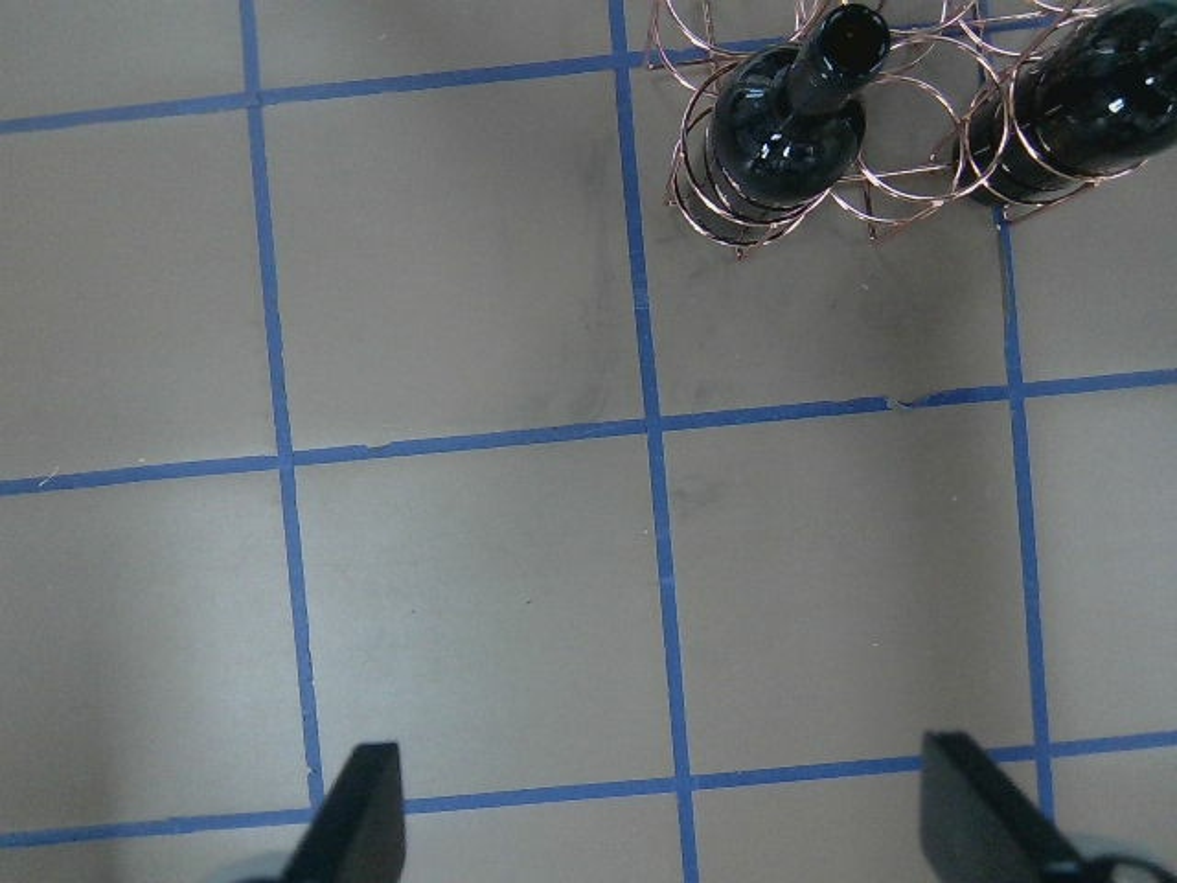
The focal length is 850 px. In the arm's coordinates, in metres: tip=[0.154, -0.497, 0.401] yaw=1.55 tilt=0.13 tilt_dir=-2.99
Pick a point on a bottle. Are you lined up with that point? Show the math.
Bottle: pixel (1097, 102)
Where the gripper would land: (628, 549)
Error right in the picture ≈ 0.221 m
Error up in the picture ≈ 0.220 m
Picture right, in the arm's axes = (cos(yaw), sin(yaw)) = (cos(1.55), sin(1.55)) = (0.021, 1.000)
Picture up, in the arm's axes = (-sin(yaw), cos(yaw)) = (-1.000, 0.021)
Move = error right × picture right + error up × picture up = 0.221 × (0.021, 1.000) + 0.220 × (-1.000, 0.021) = (-0.215, 0.226) m
Target = tip + move = (0.154, -0.497) + (-0.215, 0.226) = (-0.061, -0.271) m
Distance to move = √((-0.215)² + 0.226²) = 0.312 m
Lined up (within 0.02 m)? 0.312 ≥ 0.02, so no
